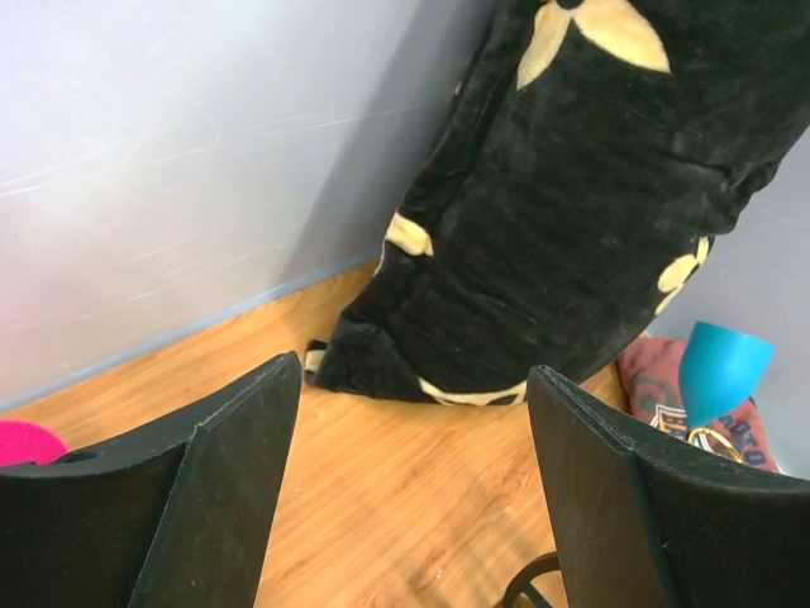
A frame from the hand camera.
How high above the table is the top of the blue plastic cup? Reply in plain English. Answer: Its top is 21.4 centimetres up.
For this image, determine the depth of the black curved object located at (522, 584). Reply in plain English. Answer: The camera is 38.4 centimetres from the black curved object located at (522, 584).
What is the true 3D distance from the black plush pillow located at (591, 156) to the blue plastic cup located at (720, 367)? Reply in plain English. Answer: About 29.9 centimetres.
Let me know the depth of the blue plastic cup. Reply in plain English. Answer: It's 51.8 centimetres away.
